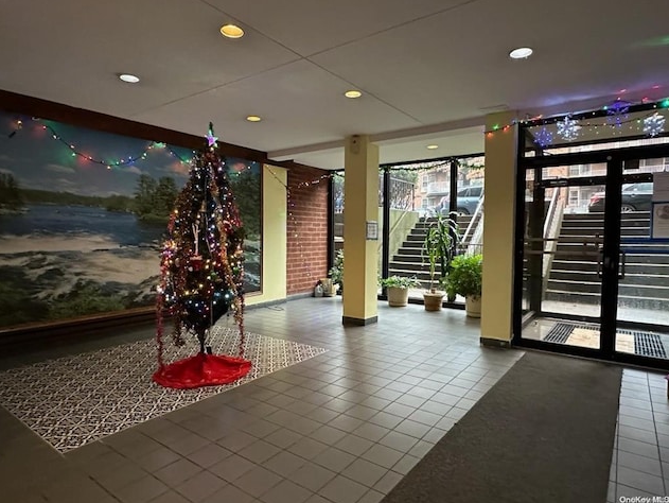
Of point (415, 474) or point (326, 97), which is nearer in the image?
point (415, 474)

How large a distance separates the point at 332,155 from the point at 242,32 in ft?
13.8

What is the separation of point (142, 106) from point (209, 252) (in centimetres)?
209

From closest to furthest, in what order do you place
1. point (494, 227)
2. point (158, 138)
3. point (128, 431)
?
point (128, 431)
point (494, 227)
point (158, 138)

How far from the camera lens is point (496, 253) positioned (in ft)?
14.9

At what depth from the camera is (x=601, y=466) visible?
2254 mm

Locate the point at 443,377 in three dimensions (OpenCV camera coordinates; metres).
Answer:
(0.95, 1.09, 3.59)

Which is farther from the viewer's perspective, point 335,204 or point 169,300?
point 335,204

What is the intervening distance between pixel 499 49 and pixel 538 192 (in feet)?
6.64

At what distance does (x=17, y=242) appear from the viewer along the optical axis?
4.28 m

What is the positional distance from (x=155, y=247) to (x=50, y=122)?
1.81m

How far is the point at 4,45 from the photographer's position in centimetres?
300

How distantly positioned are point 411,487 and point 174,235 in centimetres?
260

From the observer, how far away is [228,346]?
4.51 metres

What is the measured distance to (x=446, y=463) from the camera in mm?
2284

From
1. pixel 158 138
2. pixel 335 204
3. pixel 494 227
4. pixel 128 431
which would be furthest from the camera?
pixel 335 204

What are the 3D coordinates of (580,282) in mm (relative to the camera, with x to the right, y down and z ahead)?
(2584, 328, 4331)

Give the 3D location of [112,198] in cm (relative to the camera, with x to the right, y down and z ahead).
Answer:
(-269, -64, 502)

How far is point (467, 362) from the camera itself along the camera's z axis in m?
4.00

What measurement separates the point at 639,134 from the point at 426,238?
3.49 meters

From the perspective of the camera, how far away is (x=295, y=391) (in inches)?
129

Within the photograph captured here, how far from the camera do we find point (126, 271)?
518 centimetres

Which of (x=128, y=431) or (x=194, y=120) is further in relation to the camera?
(x=194, y=120)
